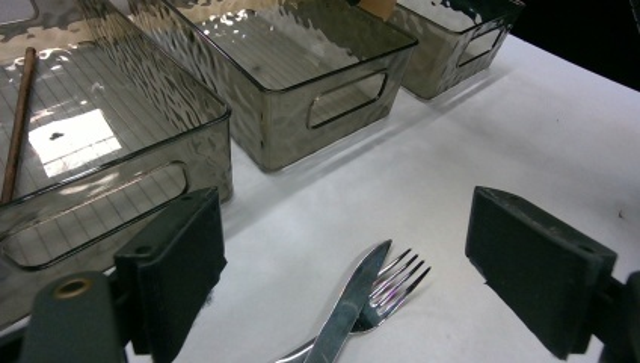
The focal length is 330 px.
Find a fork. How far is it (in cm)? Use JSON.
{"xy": [387, 297], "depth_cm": 20.4}
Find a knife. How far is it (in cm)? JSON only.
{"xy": [353, 297], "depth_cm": 19.6}
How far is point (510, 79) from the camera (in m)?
0.407
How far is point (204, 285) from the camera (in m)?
0.084
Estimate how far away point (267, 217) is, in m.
0.231
